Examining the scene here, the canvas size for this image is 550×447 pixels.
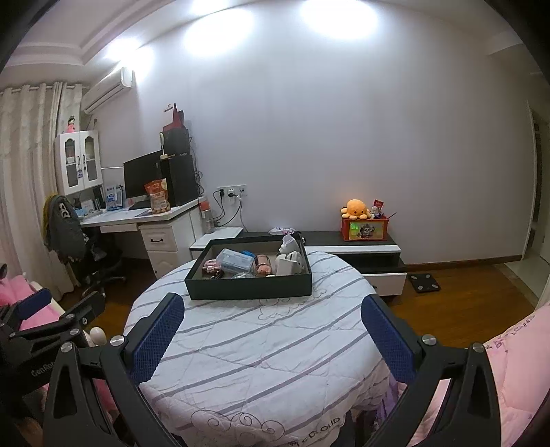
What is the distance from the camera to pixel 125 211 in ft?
5.323

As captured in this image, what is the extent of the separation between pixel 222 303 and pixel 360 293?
302 millimetres

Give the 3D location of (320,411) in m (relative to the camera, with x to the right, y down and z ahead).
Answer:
(0.064, 0.228, 0.200)

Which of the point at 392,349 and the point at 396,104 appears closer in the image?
the point at 392,349

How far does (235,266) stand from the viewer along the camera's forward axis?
1.692 ft

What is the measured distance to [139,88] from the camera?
143.2 cm

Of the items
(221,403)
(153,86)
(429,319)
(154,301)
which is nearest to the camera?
(221,403)

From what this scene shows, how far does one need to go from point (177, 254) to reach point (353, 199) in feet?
4.392

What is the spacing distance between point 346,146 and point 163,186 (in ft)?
4.332

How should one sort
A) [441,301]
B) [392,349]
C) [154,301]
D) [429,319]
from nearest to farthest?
[392,349] → [154,301] → [429,319] → [441,301]

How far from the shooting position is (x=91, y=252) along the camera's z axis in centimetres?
140.1

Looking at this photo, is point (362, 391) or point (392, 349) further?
point (362, 391)

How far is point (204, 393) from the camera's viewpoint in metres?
0.229

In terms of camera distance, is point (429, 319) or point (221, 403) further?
point (429, 319)

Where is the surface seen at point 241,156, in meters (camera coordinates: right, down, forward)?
(-0.228, -0.610, 1.549)

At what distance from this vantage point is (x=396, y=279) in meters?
1.218

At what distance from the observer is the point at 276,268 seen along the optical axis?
0.541 meters

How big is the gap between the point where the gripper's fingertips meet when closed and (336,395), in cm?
21.8

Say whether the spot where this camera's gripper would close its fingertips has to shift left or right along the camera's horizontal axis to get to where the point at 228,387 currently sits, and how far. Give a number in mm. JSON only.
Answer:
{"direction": "left", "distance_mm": 61}

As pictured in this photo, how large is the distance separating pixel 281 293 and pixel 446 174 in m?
1.790

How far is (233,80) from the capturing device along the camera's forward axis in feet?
4.341

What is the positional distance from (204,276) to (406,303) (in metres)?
1.399

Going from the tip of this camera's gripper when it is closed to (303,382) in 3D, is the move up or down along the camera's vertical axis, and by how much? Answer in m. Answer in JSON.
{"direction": "down", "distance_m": 0.168}

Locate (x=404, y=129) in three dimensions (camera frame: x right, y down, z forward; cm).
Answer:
(102.2, -81.4, 124.3)

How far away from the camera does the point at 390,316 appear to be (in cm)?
8.3

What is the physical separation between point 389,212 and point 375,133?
2.054ft

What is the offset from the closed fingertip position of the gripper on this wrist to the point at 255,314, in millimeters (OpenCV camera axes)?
(-31, 118, 269)
